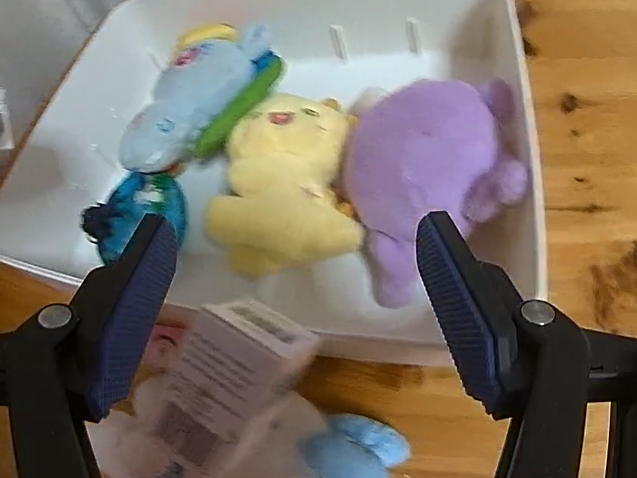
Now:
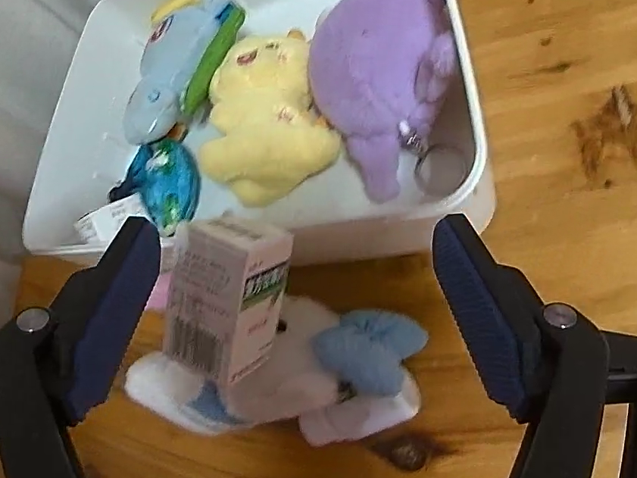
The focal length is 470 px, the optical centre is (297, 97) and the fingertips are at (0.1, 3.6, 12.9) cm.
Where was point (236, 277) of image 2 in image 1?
[261, 382]
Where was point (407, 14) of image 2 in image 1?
[474, 125]
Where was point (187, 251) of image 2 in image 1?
[205, 339]
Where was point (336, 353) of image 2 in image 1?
[323, 461]
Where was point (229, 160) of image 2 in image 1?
[240, 225]
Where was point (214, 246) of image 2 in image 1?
[243, 342]
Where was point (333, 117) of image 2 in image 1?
[363, 208]
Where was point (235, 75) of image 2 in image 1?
[264, 132]
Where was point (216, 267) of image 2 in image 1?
[239, 365]
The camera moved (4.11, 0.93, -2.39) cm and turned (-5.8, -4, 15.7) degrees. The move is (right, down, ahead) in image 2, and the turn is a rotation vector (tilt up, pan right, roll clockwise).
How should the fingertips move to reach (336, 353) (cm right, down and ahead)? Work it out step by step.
In image 1: (323, 461)
Lens distortion: too large to triangulate
Estimated depth: about 17.2 cm
Right of the camera: about 1.6 cm
Down from the camera: about 10.5 cm
From the fingertips = (right, down, depth) - fingertips = (1.6, 10.5, 17.2) - (0.1, 3.6, 12.9) = (1.5, 6.9, 4.3) cm
Between the fingers? no
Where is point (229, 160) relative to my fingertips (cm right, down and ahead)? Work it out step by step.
In image 1: (240, 225)
Lens distortion: small
Corrected for the turn = (240, 225) rotated by (5.8, 4, -15.7) degrees = (303, 181)
Parallax in x = 303 - 229 = 74 px
Pixels from centre = 303 - 297 = 6 px
Depth = (focal length * move right - pixels from centre * move ahead) / parallax = (470 * 4.11 - 6 * (-2.39)) / 74 = (1931.7 - (-14.34)) / 74 = 1946.04 / 74 = 26.3 cm
Right of the camera = (x - centre x) * depth / focal length = (229 - 297) * 26.3 / 470 = -3.8 cm
Down from the camera = (y - centre y) * depth / focal length = (160 - 97) * 26.3 / 470 = 3.5 cm
From the fingertips = (right, down, depth) - fingertips = (-3.8, 3.5, 26.3) - (0.1, 3.6, 12.9) = (-3.9, -0.1, 13.4) cm
Between the fingers? no
